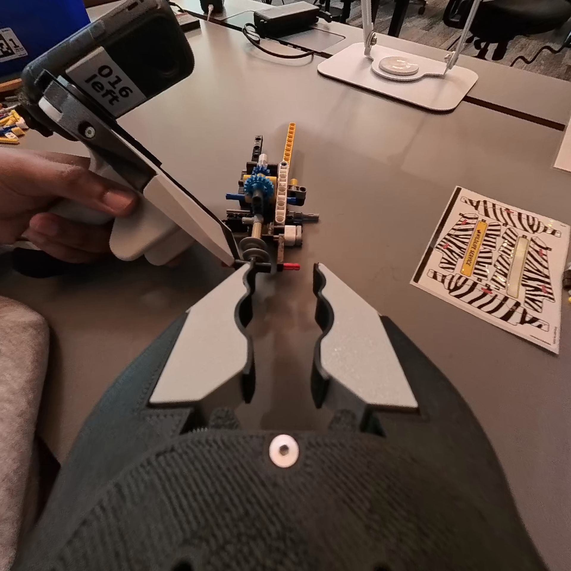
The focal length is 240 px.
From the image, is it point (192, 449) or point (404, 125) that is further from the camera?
point (404, 125)

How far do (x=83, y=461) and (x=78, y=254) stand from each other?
0.588 feet

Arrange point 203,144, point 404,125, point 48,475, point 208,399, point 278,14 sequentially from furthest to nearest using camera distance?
point 278,14 > point 404,125 > point 203,144 > point 48,475 > point 208,399

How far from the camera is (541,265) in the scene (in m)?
0.207

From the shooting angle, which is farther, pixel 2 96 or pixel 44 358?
pixel 2 96

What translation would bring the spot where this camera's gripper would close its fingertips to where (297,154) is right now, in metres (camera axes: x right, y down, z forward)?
(0.015, -0.140, 0.130)

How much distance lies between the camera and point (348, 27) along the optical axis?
50.1 cm

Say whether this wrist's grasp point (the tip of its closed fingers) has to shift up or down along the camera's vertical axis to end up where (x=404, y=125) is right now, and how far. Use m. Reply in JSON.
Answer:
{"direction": "up", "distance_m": 0.196}

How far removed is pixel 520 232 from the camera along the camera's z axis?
22.5 centimetres

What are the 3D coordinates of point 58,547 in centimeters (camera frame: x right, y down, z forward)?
(-3.9, 4.5, 4.1)

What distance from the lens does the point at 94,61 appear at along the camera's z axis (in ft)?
0.510

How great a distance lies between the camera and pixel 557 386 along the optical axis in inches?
6.23

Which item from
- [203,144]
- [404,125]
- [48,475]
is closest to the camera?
[48,475]

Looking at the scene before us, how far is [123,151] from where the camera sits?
5.09 inches

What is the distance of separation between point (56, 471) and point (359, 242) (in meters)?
0.257

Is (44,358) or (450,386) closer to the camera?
(450,386)

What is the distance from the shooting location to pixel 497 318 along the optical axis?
0.182 meters

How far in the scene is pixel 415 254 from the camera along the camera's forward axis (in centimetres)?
21.2

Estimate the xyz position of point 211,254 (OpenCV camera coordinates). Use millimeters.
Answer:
(-65, -27, 209)

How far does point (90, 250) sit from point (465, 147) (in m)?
0.409

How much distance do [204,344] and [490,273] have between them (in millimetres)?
237

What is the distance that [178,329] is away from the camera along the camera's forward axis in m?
0.085

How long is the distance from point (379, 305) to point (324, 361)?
128mm

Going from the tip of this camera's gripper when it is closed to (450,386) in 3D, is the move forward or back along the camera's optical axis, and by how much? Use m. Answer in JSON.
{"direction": "back", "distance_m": 0.085}

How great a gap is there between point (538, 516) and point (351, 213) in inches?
9.12

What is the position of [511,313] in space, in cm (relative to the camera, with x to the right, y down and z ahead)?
(17.3, 2.2, 18.4)

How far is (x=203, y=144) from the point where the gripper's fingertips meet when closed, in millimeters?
228
